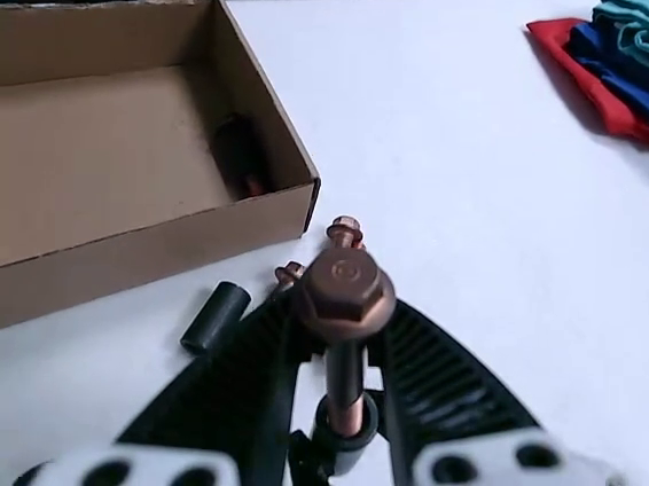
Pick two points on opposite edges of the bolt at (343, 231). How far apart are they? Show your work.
Physical span ~ 1.9 cm
Endpoints: (327, 231), (361, 231)
Apparent span = 361 - 327 = 34 px
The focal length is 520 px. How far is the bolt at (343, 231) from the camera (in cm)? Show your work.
Distance = focal length * physical span / apparent span = 520 * 1.9 / 34 = 29.1 cm
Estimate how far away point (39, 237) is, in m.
0.253
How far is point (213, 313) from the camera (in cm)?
23.8
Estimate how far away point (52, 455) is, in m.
0.206
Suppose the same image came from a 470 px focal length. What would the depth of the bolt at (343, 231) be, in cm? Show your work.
Distance = focal length * physical span / apparent span = 470 * 1.9 / 34 = 26.3 cm
